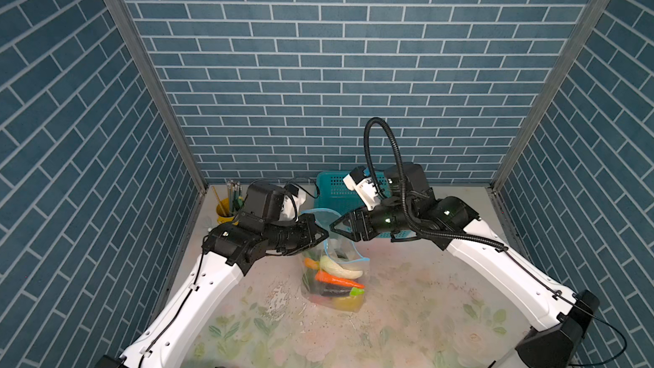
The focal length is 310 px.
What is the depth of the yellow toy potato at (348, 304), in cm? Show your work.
Opposite edges: (333, 306), (364, 302)
Real span ≈ 8.9 cm
Apparent span = √((364 − 333)² + (306 − 302)²) = 31 px
Depth = focal length × real span ÷ apparent span = 310 × 8.9 ÷ 31 = 89.0 cm
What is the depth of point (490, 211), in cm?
119.1
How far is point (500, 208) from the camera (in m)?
1.229
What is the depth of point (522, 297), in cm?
45.4
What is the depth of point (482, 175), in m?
1.228
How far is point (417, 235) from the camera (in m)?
0.529
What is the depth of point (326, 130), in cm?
108.6
